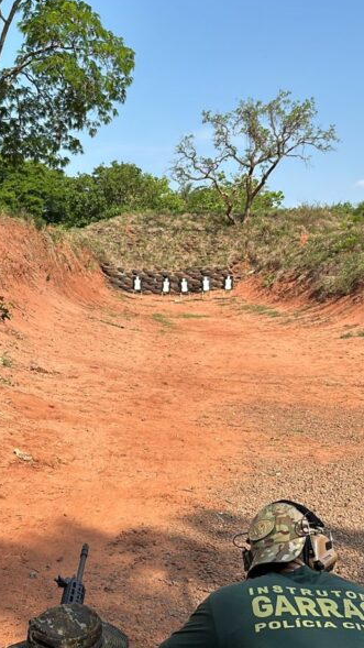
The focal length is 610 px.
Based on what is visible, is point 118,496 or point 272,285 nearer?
point 118,496

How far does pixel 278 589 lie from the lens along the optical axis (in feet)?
6.44

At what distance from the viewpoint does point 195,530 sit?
470cm

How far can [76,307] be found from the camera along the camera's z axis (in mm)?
16713

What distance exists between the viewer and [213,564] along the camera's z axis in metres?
4.13

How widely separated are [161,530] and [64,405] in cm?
362

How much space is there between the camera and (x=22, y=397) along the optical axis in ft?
25.4

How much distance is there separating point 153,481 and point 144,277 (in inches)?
801

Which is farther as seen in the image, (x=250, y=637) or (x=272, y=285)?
(x=272, y=285)

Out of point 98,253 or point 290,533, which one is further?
point 98,253

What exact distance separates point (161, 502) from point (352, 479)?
2.01m

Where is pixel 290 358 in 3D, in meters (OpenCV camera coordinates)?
(2.22, 0.74, 12.73)

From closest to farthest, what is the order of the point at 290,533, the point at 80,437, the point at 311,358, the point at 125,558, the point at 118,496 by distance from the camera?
the point at 290,533 < the point at 125,558 < the point at 118,496 < the point at 80,437 < the point at 311,358

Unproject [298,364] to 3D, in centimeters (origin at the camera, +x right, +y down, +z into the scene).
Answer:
(224, 82, 1201)

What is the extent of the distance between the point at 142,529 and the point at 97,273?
61.5 ft

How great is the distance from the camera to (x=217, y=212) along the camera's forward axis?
32.5m

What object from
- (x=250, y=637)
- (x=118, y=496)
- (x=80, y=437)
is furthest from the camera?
(x=80, y=437)

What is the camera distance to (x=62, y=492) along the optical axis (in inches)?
207

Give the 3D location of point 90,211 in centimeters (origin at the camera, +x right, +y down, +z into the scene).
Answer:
(-617, -735, 4175)

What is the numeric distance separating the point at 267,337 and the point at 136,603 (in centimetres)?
1231

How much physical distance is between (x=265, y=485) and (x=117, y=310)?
532 inches

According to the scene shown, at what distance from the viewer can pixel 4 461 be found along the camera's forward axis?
5694mm

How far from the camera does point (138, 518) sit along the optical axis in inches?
192
